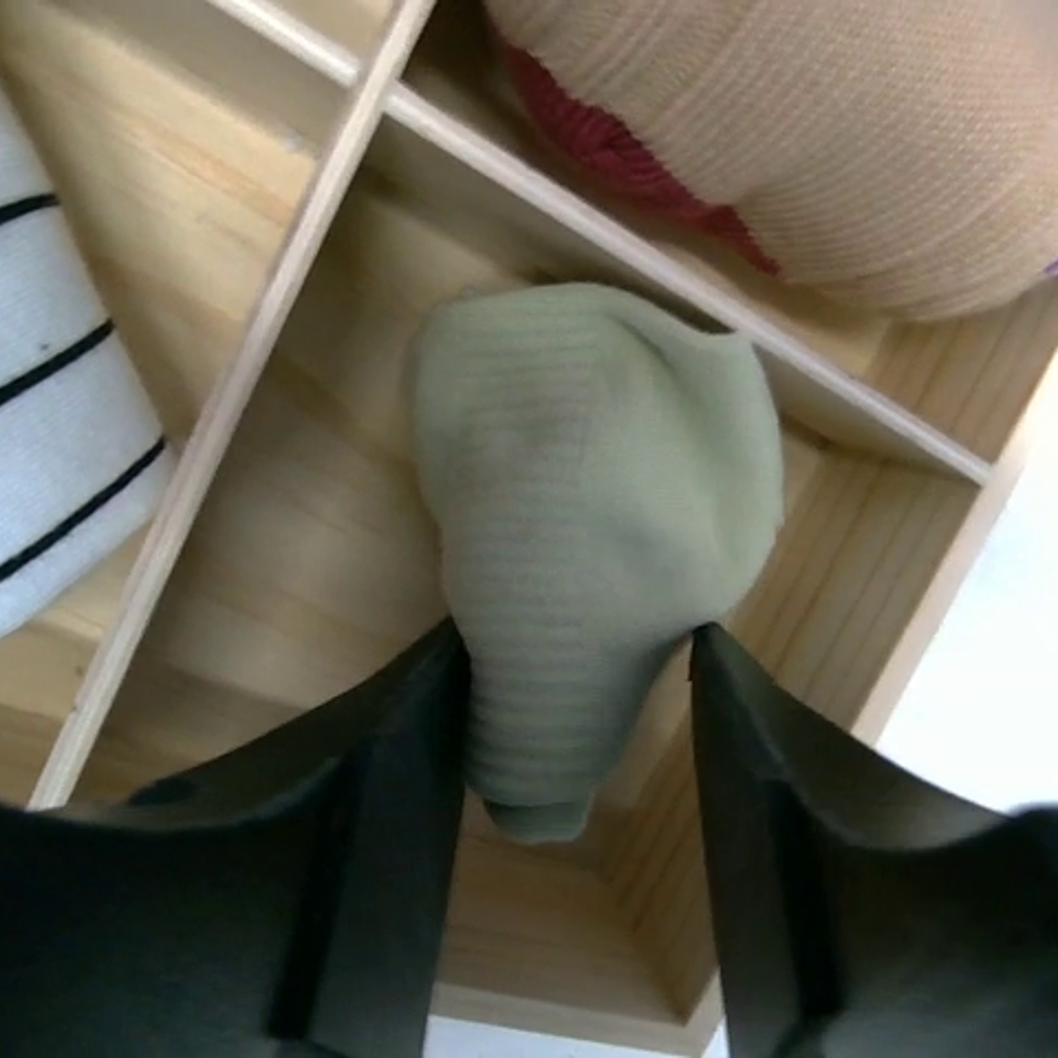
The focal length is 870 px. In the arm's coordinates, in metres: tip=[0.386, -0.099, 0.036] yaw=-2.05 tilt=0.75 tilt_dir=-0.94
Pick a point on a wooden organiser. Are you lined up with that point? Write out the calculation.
Wooden organiser: at (197, 203)
Where the gripper would land if lowered vertically: (584, 637)
Offset right in the picture ≈ -0.056 m
Offset up in the picture ≈ 0.070 m
Picture right, in the arm's axes = (cos(yaw), sin(yaw)) = (cos(-2.05), sin(-2.05)) = (-0.461, -0.887)
Picture up, in the arm's axes = (-sin(yaw), cos(yaw)) = (0.887, -0.461)
Move = offset right * picture right + offset up * picture up = -0.056 * (-0.461, -0.887) + 0.070 * (0.887, -0.461) = (0.088, 0.017) m
Target = tip + move = (0.386, -0.099) + (0.088, 0.017) = (0.474, -0.082) m
Length of the move = sqrt(0.088^2 + 0.017^2) = 0.090 m
Lined up (within 0.02 m)? 0.090 >= 0.02, so no
